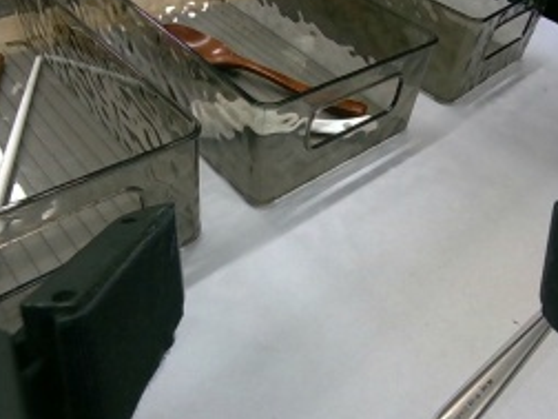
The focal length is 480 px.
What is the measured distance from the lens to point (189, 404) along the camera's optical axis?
21.6 cm

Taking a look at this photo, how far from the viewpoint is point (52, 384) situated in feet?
0.223

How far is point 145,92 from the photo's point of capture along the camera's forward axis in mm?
256

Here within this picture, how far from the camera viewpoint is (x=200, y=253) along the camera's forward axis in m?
0.272

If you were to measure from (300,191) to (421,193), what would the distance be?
0.273 feet

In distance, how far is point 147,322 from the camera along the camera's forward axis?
8.3cm

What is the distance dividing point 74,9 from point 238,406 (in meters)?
0.335

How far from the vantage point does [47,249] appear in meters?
0.264

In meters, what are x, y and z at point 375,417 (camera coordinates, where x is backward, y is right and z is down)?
(-0.216, 0.044, 0.094)

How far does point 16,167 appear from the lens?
0.997 feet

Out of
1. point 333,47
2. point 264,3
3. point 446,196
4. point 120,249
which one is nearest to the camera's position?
point 120,249

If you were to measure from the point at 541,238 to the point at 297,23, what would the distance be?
265 millimetres

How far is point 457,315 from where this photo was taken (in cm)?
25.4

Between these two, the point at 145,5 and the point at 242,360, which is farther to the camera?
the point at 145,5

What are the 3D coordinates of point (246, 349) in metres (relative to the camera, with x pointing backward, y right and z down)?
(-0.235, -0.015, 0.067)

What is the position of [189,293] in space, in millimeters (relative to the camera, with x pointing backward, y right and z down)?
(-254, -45, 43)

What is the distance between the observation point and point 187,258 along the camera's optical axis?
27.0 centimetres

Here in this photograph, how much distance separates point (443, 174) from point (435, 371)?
0.151m

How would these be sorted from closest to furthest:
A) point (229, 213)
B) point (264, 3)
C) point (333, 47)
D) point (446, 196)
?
point (229, 213) < point (446, 196) < point (333, 47) < point (264, 3)

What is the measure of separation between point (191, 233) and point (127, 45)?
0.512 feet

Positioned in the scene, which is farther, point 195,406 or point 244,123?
point 244,123

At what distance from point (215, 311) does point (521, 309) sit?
6.62 inches

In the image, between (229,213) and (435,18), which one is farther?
(435,18)
